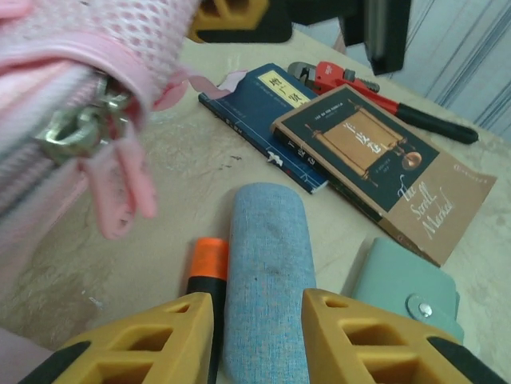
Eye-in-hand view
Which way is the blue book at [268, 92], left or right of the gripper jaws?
right
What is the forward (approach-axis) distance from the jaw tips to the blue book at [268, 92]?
approx. 34.3 cm
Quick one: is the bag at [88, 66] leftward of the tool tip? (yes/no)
yes
